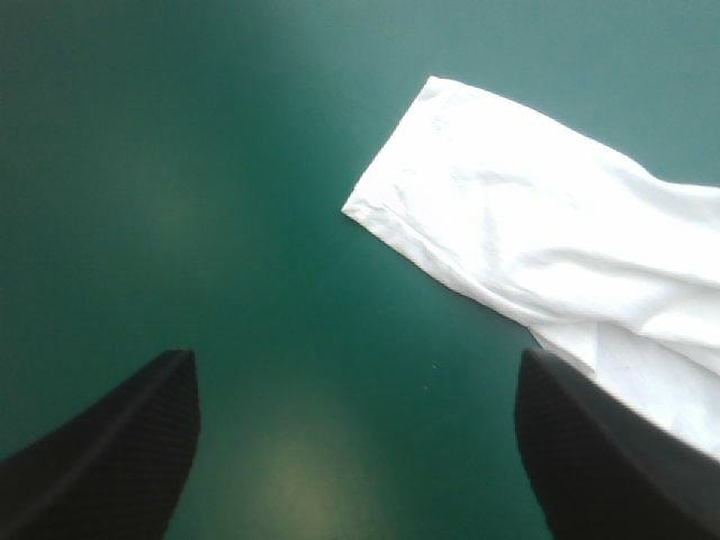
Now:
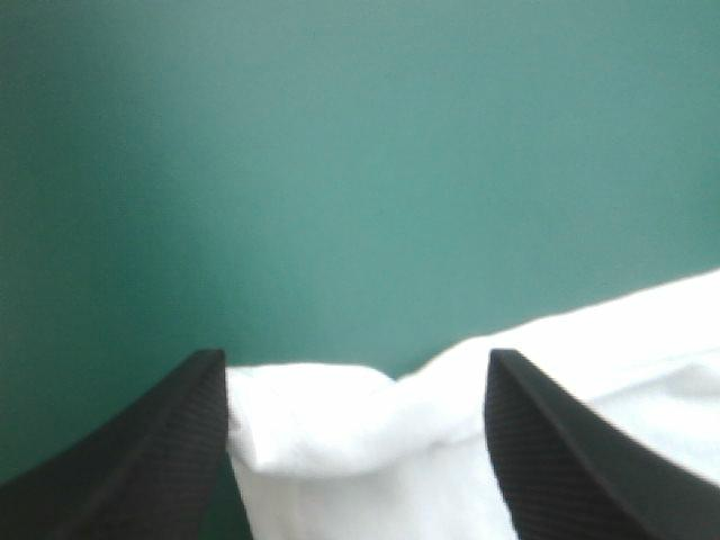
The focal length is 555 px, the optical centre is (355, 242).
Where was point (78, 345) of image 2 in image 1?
[276, 41]
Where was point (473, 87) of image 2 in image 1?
out of view
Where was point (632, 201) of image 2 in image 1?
out of view
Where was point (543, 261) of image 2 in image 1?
out of view
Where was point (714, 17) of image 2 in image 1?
out of view
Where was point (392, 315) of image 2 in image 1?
[426, 0]
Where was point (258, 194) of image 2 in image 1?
out of view
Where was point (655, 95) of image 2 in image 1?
out of view
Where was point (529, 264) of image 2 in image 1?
out of view
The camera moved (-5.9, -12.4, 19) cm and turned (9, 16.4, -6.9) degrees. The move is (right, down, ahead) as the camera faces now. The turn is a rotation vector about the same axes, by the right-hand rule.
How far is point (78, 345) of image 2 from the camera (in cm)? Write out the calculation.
Same point in image 1: (276, 41)
Lens distortion: small
With the camera's turn undone = (276, 41) rotated by (-9, -16.4, 6.9) degrees = (132, 106)
Shift in y = 106 - 345 = -239 px
Pixels from centre = 106 - 242 = -136 px
Depth = (focal length * move down - pixels from centre * move ahead) / shift = (555 * (-12.4) - (-136) * 19) / (-239) = (-6882 - (-2584)) / (-239) = -4298 / (-239) = 18.0 cm
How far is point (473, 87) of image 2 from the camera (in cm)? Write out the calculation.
Same point in image 1: out of view, so can't triangulate
Depth ≈ 22.3 cm
